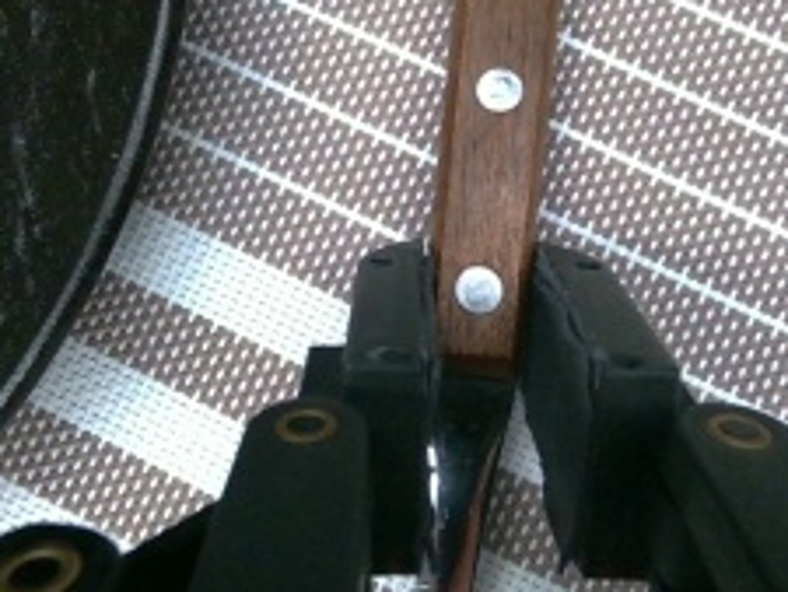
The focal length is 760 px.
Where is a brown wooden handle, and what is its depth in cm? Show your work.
Position in the image: (481, 218)
Endpoints: (445, 92), (549, 103)
Span in the image = sqrt((549 - 445)^2 + (103 - 92)^2) = 105 px
Physical span: about 1.2 cm
Depth = focal length * physical span / span in the image = 760 * 1.2 / 105 = 8.7 cm
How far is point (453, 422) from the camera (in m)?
0.090
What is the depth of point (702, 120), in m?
0.118
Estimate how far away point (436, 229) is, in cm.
9.2
